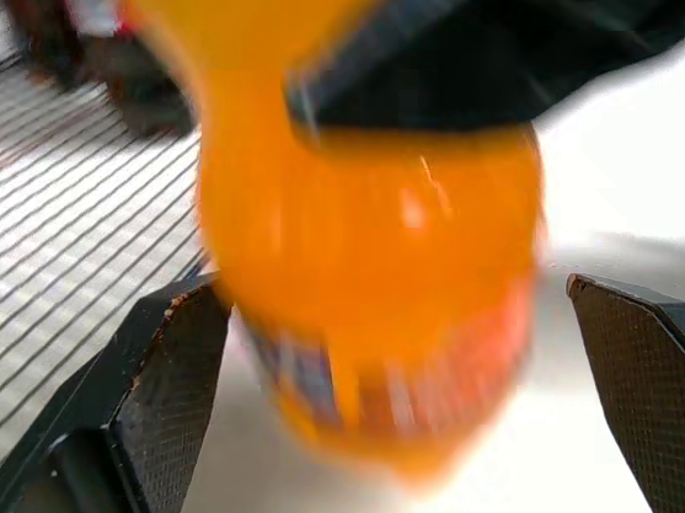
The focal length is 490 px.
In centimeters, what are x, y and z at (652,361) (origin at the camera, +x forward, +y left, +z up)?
(7.2, -4.7, -1.6)

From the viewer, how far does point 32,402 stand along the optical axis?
7.09 inches

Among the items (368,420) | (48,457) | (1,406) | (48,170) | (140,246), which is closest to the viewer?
(48,457)

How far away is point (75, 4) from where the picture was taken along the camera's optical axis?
0.261m

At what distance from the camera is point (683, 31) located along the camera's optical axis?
0.062 meters

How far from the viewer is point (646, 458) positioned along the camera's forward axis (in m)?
0.074

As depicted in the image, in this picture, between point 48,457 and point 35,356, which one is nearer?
point 48,457

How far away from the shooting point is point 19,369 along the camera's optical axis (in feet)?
0.626

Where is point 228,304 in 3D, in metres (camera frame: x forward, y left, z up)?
(0.092, 0.022, -0.009)

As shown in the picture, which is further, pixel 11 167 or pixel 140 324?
pixel 11 167

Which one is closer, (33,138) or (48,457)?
(48,457)

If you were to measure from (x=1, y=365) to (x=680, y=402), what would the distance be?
22.1 centimetres

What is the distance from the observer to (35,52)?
1.064 ft

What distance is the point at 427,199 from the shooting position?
6.8 centimetres

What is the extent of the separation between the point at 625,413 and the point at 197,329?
7.3cm

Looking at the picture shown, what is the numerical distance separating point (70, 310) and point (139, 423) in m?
0.173

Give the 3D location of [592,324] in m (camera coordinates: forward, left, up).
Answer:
(0.090, -0.047, -0.013)

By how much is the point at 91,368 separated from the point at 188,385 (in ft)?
0.052

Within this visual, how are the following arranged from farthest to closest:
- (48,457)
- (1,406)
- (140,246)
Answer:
(140,246)
(1,406)
(48,457)

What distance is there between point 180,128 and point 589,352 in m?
0.277

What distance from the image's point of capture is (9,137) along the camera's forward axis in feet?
1.007

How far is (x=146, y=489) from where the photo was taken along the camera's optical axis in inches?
2.49
